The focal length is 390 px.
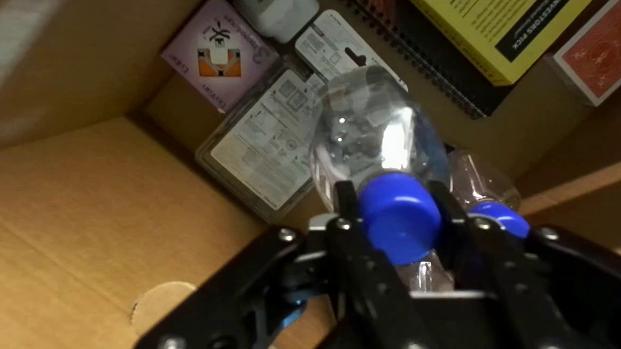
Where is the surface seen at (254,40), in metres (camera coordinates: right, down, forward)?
(-0.041, -0.099, 0.291)

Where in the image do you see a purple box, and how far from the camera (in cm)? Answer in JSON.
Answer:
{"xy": [218, 53], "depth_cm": 29.0}

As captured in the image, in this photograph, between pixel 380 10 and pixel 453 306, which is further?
pixel 380 10

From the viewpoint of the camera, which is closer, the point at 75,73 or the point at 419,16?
the point at 75,73

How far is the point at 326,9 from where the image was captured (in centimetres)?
33.1

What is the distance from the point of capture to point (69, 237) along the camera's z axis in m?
0.192

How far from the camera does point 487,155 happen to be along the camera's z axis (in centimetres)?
37.3

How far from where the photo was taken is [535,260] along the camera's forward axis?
0.377 ft

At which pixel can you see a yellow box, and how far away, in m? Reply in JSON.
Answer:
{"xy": [491, 22], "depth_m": 0.305}

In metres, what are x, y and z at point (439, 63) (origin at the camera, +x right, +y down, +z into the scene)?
(0.112, -0.097, 0.337)

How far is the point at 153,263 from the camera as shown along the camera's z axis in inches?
8.69

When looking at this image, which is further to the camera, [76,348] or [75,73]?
[75,73]

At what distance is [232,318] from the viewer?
8.8 centimetres

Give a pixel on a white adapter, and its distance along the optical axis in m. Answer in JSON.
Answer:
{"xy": [276, 5], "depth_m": 0.287}

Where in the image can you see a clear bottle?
[375,127]

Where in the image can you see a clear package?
(263, 139)

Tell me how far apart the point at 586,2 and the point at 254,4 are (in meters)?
0.260

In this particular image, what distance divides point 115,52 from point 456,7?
0.246 metres

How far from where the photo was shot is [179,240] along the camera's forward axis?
0.257 meters

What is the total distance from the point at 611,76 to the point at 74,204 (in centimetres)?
42.2

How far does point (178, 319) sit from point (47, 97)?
17.3 centimetres

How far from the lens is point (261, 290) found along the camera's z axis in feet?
0.331
